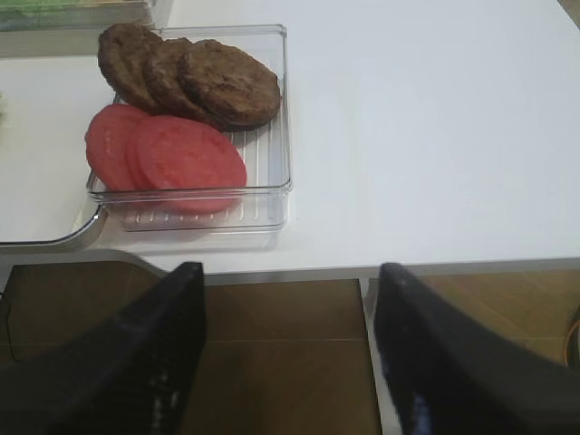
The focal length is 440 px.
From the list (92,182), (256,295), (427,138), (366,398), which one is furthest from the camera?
(256,295)

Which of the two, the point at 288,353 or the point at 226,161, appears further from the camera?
the point at 288,353

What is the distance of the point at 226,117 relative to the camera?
352 millimetres

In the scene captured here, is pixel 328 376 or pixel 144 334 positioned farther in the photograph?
pixel 328 376

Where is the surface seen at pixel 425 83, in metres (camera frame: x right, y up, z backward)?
(0.126, 0.114, -0.423)

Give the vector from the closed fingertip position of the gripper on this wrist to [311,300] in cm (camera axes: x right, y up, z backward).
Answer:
(4.8, -22.1, -100.4)

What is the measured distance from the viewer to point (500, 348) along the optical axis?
0.076 m

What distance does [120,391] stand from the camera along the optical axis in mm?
65

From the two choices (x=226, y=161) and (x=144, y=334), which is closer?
(x=144, y=334)

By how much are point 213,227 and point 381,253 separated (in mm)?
123

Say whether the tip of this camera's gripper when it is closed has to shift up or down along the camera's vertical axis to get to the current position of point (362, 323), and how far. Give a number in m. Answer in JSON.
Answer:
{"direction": "down", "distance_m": 0.270}

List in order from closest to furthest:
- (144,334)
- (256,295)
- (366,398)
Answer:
(144,334) → (366,398) → (256,295)

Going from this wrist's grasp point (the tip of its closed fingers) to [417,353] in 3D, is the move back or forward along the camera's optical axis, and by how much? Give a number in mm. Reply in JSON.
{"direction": "back", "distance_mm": 32}

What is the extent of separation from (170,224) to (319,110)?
0.567 feet

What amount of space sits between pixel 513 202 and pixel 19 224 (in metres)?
0.373

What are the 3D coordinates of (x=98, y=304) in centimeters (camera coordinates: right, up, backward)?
(-49.9, -25.7, -114.5)

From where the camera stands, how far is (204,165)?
32.5 cm

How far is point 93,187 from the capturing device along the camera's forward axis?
31.4 centimetres

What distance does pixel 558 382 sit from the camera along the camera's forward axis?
0.063 meters

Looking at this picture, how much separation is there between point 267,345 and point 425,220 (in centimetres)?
81.8

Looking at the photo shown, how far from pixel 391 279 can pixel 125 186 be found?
24.2 centimetres

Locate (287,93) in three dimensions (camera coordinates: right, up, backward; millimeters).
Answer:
(-5, 104, -417)

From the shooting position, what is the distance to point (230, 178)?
33.0cm

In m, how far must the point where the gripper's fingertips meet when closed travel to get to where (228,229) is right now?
0.206

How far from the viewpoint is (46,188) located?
352mm

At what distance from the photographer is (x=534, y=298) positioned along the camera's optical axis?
1135mm

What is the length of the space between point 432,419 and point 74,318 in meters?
1.216
